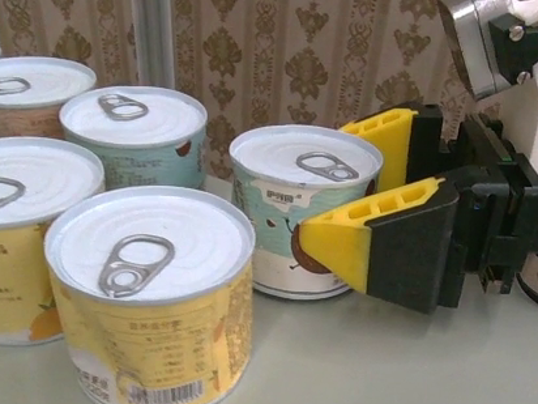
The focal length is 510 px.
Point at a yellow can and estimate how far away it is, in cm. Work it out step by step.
Pixel: (149, 260)
Opposite edges: (58, 303), (251, 303)
Size in the image = 251 - 58 = 193 px
Real size ≈ 6.9 cm
Distance from the camera = focal length · real size / size in the image = 510 · 6.9 / 193 = 18.2 cm
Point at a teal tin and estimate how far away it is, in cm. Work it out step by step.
Pixel: (146, 132)
Opposite edges: (67, 137), (204, 137)
Size in the image = 204 - 67 = 137 px
Real size ≈ 6.7 cm
Distance from the camera = focal length · real size / size in the image = 510 · 6.7 / 137 = 24.9 cm
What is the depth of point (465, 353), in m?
0.24
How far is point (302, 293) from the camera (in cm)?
25.6
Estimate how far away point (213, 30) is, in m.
0.76
